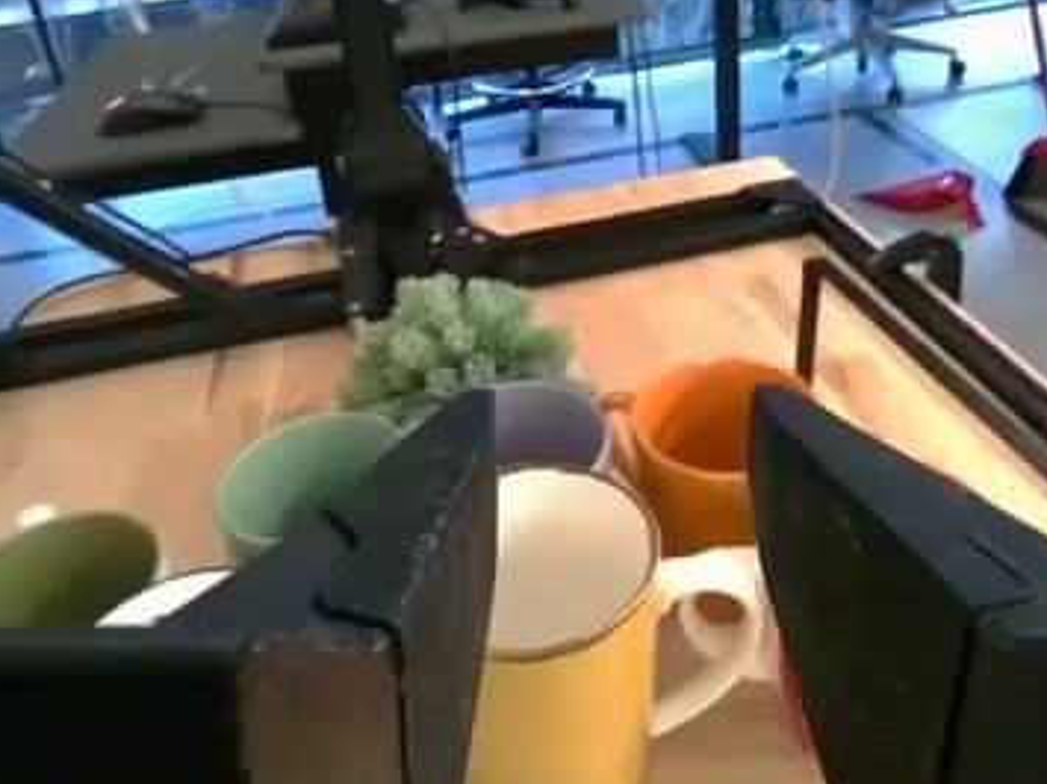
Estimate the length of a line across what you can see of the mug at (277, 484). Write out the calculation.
Actual size ≈ 8.5 cm
Edge pixels: (221, 527), (370, 415)
Size in pixels = √((370 − 221)² + (527 − 415)²) = 186 px
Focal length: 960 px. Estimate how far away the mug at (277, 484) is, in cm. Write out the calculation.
Distance from the camera = focal length × actual size ÷ size in pixels = 960 × 8.5 ÷ 186 = 43.9 cm
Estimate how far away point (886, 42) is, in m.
3.641
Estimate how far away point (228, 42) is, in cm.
147.3
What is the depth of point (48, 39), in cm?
350.8
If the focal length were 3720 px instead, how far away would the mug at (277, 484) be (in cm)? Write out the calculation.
Distance from the camera = focal length × actual size ÷ size in pixels = 3720 × 8.5 ÷ 186 = 170.0 cm
